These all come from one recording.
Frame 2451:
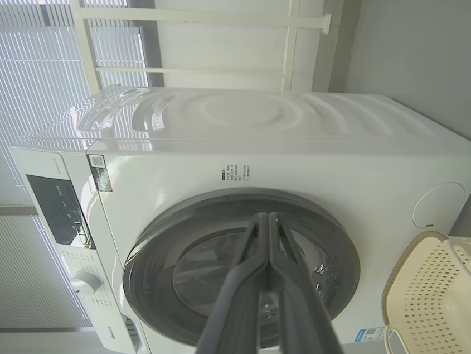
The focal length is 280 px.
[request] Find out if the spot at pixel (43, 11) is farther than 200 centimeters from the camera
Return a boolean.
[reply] False
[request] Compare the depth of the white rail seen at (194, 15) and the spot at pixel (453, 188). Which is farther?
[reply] The white rail seen at (194, 15)
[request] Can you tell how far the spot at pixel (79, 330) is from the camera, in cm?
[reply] 236 centimeters
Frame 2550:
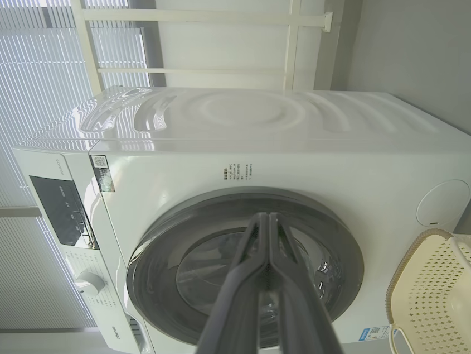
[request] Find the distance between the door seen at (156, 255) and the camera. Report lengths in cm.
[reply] 50 centimeters
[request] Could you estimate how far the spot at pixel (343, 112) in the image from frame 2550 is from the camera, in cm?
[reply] 66 centimeters
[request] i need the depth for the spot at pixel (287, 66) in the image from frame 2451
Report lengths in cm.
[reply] 127 centimeters
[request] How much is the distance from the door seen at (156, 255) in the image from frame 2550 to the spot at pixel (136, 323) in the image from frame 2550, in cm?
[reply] 30 centimeters
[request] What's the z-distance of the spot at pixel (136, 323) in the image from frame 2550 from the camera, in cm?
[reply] 68 centimeters
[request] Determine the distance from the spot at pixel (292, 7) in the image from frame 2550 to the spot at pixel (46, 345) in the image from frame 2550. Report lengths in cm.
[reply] 298 centimeters
